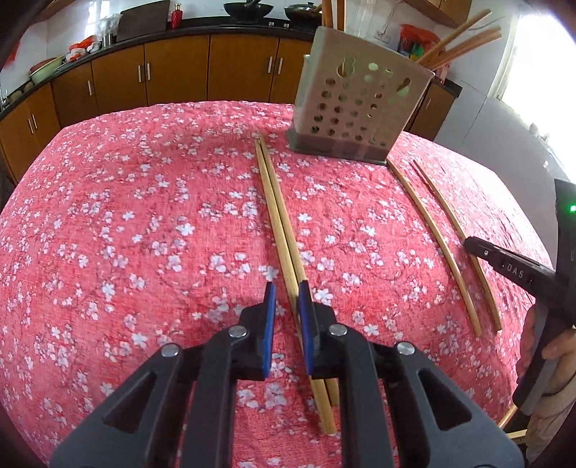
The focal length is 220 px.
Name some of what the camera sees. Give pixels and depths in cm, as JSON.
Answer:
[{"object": "perforated grey holder", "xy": [360, 107], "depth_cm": 19.1}, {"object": "red flowered tablecloth", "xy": [143, 215], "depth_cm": 14.7}]

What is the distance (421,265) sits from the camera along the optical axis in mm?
168

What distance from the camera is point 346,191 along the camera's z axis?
0.675 feet

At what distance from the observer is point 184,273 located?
12.9cm

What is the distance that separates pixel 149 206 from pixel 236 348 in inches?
5.62

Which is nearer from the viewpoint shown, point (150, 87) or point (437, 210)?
point (437, 210)

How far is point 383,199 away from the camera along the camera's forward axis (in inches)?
8.31

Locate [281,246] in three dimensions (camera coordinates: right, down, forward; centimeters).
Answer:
(-0.4, 0.8, 15.0)

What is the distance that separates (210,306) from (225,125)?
0.721 feet

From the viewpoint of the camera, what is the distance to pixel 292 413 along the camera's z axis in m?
0.090

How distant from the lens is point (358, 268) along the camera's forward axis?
15.5cm

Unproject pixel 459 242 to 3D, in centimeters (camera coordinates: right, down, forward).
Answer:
(20.0, 0.9, 20.0)

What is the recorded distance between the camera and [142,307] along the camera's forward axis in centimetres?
10.8

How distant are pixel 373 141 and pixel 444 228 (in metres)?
0.130

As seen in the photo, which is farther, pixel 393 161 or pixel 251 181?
pixel 393 161

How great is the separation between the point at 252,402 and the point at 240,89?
136.0 cm

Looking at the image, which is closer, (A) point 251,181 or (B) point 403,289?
(B) point 403,289

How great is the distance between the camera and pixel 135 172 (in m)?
0.173
